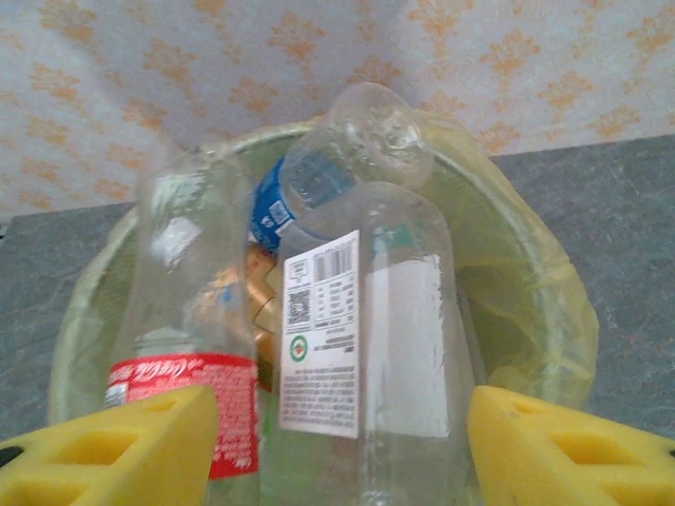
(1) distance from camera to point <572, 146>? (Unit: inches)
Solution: The camera is 21.6in from point <572, 146>.
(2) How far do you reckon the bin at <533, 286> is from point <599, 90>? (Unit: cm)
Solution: Roughly 40.3cm in a straight line.
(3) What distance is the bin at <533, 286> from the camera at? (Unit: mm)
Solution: Its depth is about 190mm.
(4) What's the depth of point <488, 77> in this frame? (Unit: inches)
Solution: Looks like 18.0in.
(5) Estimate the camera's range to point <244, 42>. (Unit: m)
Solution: I'd estimate 0.420m.
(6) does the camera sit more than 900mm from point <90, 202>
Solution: nope
